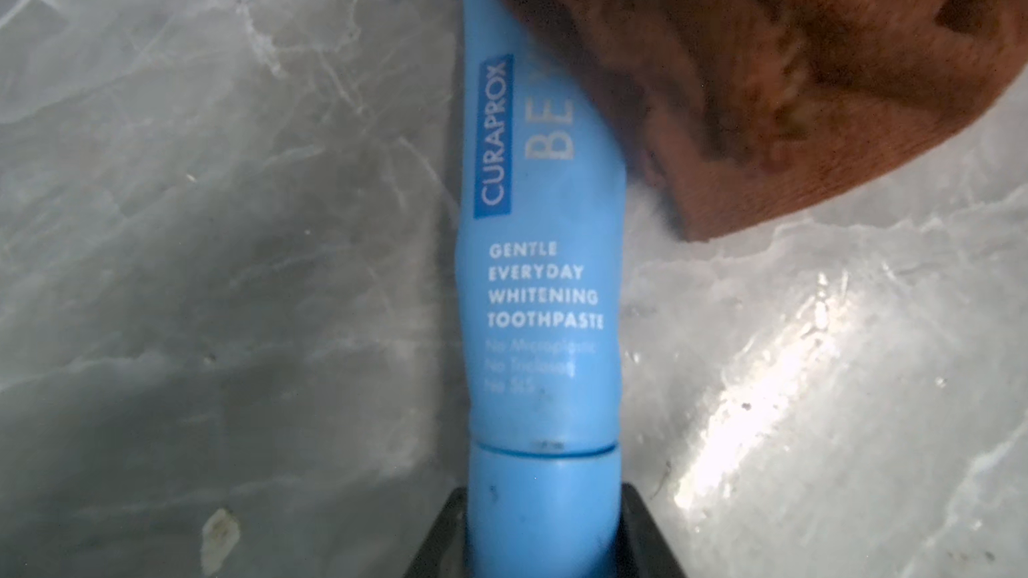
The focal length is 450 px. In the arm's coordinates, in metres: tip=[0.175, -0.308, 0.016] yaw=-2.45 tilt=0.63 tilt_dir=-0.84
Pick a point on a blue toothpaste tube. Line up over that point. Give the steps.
Blue toothpaste tube: pixel (541, 267)
Going straight down, the gripper lands at: (554, 505)
Offset right in the image ≈ -0.001 m
Offset up in the image ≈ 0.045 m
Image right, in the arm's axes = (cos(yaw), sin(yaw)) = (cos(-2.45), sin(-2.45)) = (-0.770, -0.638)
Image up, in the arm's axes = (-sin(yaw), cos(yaw)) = (0.638, -0.770)
Move = offset right * image right + offset up * image up = -0.001 * (-0.770, -0.638) + 0.045 * (0.638, -0.770) = (0.029, -0.034) m
Goal = tip + move = (0.175, -0.308) + (0.029, -0.034) = (0.204, -0.342) m
Length of the move = sqrt(0.029^2 + (-0.034)^2) = 0.045 m
Lined up before the move (within 0.02 m)? 0.045 >= 0.02, so no
